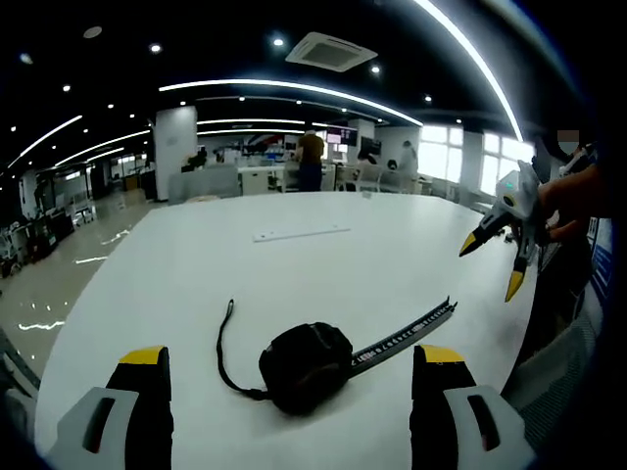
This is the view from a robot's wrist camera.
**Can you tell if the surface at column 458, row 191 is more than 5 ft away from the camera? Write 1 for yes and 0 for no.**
1

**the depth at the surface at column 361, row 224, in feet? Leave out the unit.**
2.2

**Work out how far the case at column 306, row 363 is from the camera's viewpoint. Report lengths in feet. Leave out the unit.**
0.5

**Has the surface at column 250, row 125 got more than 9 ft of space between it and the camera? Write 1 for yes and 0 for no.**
1

